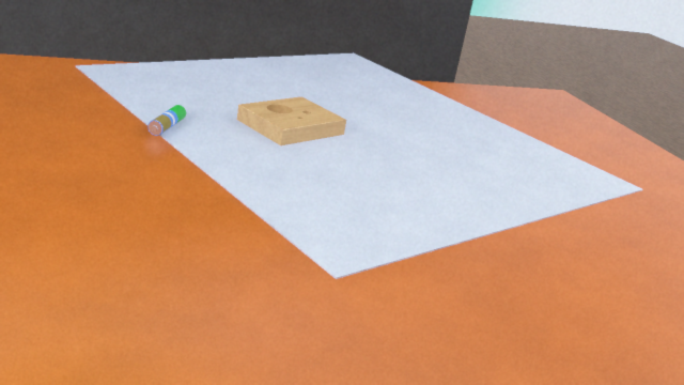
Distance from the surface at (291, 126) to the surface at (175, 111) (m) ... 0.105 m
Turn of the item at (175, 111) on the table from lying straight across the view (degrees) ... 77 degrees
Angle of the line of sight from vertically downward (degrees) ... 65 degrees
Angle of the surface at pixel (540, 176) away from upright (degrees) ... 90 degrees
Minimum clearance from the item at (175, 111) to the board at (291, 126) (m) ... 0.051 m
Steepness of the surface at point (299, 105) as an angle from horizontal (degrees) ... 0 degrees
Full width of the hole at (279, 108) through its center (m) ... 0.025 m
